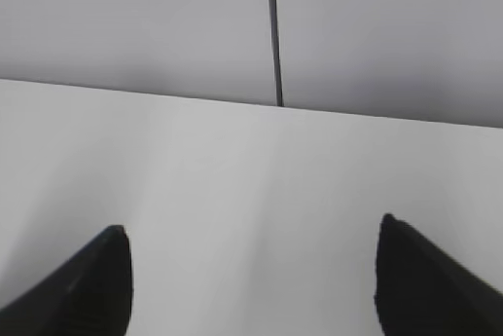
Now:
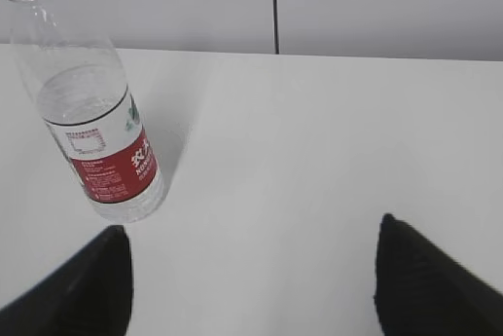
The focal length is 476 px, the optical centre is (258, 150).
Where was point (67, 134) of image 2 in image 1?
out of view
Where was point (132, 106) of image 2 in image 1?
out of view
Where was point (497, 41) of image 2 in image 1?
out of view
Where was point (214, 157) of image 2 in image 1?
out of view
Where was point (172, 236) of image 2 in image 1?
out of view
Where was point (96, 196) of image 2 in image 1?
out of view
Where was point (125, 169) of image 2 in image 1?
out of view
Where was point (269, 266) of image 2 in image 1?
out of view
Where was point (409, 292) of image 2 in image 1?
on the gripper
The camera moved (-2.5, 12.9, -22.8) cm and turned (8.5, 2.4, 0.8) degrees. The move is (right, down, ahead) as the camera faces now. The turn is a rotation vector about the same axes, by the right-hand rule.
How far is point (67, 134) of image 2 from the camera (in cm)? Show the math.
Match in image 1: out of view, so can't triangulate
Depth by eye ~ 32.5 cm
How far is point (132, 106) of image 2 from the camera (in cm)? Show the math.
Match in image 1: out of view, so can't triangulate
Depth by eye ~ 34.9 cm
